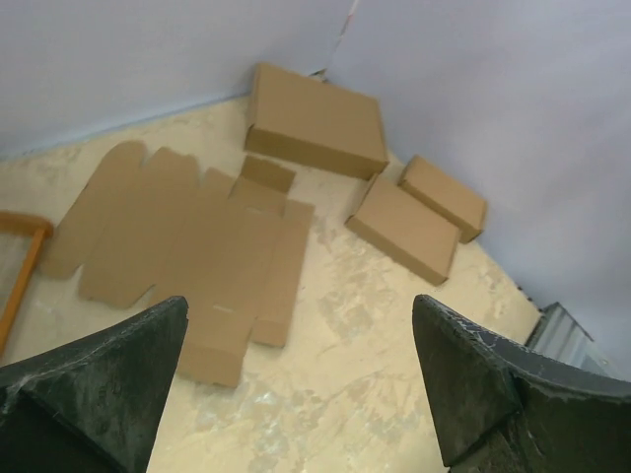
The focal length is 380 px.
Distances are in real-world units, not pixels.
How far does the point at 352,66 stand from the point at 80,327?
2.481 feet

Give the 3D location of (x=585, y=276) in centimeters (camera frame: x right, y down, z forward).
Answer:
(50.9, 7.0, 72.9)

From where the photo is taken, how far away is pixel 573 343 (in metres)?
0.747

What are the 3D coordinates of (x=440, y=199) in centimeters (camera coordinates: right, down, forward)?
(23.1, -7.8, 74.1)

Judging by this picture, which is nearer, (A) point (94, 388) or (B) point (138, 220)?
(A) point (94, 388)

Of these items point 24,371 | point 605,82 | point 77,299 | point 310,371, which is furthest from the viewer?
point 605,82

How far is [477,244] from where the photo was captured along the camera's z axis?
0.795 metres

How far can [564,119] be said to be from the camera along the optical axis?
64.1cm

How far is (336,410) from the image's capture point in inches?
20.19

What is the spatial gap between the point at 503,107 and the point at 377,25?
31.5 centimetres

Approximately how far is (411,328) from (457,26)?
547 millimetres

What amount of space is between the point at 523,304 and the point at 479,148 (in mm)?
323

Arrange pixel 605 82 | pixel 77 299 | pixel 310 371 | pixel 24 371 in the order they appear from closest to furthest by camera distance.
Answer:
pixel 24 371
pixel 77 299
pixel 310 371
pixel 605 82

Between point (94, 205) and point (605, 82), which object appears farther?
point (605, 82)

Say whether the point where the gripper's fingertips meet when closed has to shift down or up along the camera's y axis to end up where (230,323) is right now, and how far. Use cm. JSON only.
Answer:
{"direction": "down", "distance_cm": 8.8}

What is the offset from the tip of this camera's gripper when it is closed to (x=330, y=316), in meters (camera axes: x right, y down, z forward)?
(0.024, 0.091, 0.432)

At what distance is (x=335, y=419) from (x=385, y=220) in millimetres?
338

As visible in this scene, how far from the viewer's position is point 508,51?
25.74 inches

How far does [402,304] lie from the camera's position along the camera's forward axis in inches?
25.39

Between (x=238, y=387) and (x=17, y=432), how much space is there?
447 millimetres

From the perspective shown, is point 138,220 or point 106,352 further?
point 138,220

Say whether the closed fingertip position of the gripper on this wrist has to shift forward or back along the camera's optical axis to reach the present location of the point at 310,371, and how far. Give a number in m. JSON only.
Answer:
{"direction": "forward", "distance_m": 0.377}

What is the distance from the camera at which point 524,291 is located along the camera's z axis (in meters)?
0.784

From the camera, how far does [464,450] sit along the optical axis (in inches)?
3.84

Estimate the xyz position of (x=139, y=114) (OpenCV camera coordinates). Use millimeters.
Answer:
(-299, -207, 629)

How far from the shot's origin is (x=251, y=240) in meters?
0.595

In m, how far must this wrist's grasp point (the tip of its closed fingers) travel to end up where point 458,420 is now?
0.069
